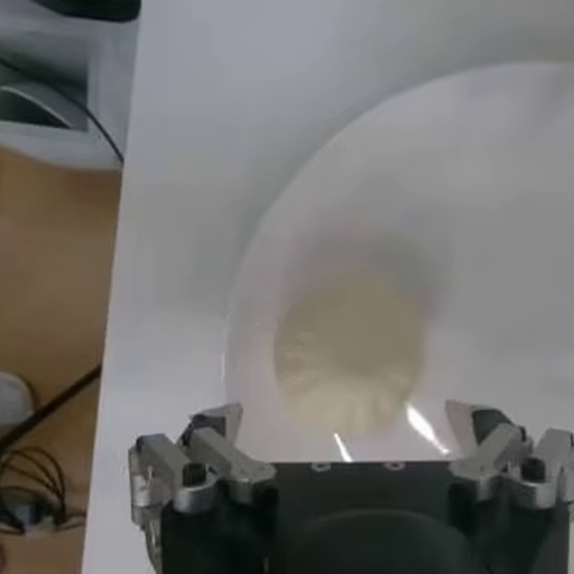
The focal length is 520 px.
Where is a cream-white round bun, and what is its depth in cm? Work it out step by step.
Pixel: (350, 351)
Edges: (287, 393), (418, 317)
Span in pixels = sqrt((418 - 287)**2 + (393 - 317)**2) = 151 px
Physical span ~ 8.2 cm
Depth = focal length * physical span / span in pixels = 520 * 8.2 / 151 = 28.2 cm
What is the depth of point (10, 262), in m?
1.106
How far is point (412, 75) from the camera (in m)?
0.269
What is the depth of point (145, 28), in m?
0.283
